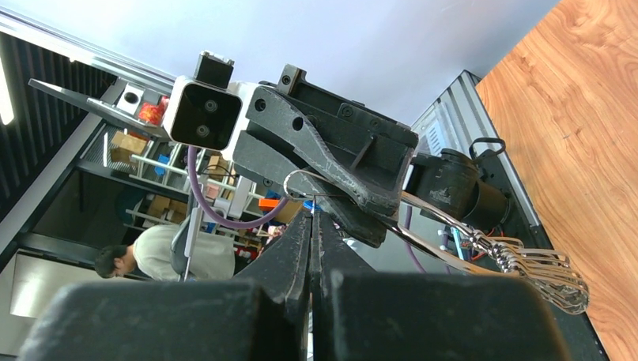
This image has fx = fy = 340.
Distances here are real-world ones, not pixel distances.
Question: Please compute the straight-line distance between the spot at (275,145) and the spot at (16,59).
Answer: Just about 393.8 cm.

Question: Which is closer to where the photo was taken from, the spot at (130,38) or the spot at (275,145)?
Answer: Looks like the spot at (275,145).

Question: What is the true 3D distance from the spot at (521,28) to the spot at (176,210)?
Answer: About 436.0 cm, straight-line.

